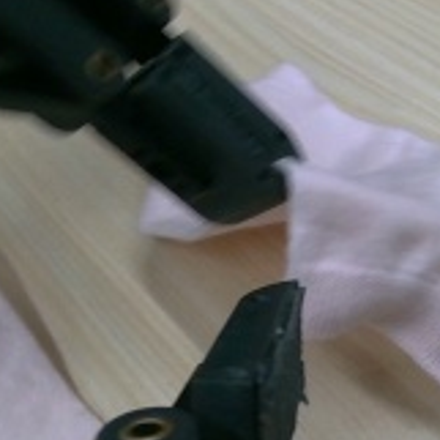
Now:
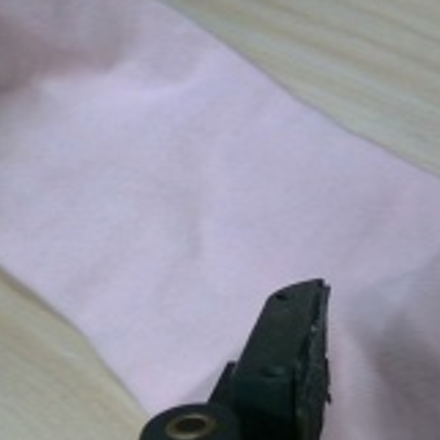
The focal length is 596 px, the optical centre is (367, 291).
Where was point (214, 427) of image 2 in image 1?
on the gripper
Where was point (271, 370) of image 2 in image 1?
on the gripper
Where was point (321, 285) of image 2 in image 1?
on the gripper
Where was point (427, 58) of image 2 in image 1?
out of view
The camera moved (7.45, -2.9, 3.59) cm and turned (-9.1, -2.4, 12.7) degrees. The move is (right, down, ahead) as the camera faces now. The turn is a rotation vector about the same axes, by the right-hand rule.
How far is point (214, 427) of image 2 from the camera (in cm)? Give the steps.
In image 1: it moves with the camera, so can't triangulate
Depth by eye ≈ 6.7 cm
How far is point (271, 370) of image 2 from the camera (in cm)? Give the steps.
In image 1: it moves with the camera, so can't triangulate
Depth by eye ≈ 7.3 cm
